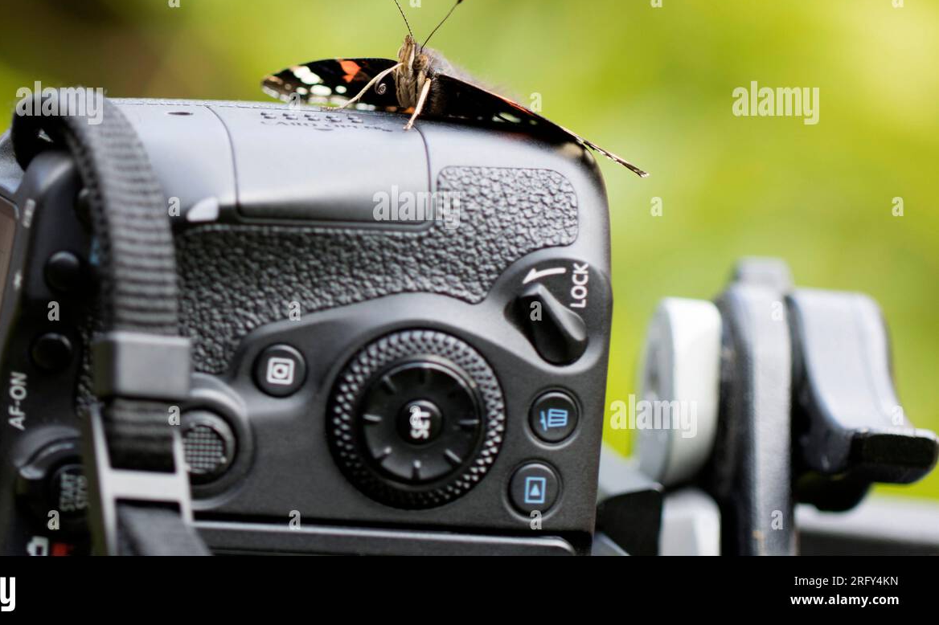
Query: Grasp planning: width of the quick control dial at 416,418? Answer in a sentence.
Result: The real-world width of the quick control dial at 416,418 is close to 3.0 cm.
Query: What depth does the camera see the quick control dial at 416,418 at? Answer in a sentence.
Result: From the viewpoint of this photo, the quick control dial at 416,418 is 27.9 cm away.
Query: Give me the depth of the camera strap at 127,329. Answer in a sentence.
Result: The camera strap at 127,329 lies at roughly 24.8 cm from the camera.
